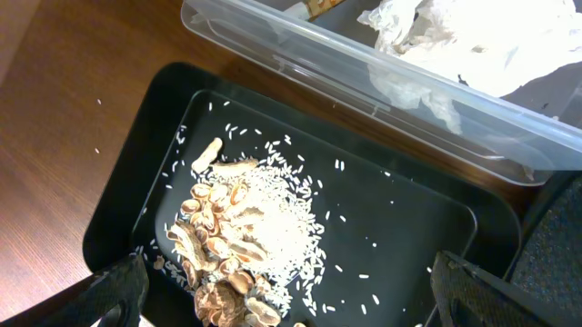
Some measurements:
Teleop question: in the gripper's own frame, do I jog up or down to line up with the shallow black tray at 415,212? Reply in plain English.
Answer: For pointing at the shallow black tray at 415,212, the required vertical shift in the tool frame is down.
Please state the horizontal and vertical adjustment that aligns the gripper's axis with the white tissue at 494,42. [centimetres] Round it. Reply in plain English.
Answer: Just 12 centimeters to the right and 6 centimeters up.
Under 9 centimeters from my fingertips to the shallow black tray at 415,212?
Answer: Nope.
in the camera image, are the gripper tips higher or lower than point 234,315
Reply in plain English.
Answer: The gripper tips are higher in the camera image.
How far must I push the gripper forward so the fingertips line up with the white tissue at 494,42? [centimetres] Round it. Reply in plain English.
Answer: It's 12 centimeters.
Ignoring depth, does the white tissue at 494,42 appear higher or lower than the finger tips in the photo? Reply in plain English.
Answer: The white tissue at 494,42 is higher in the photo.
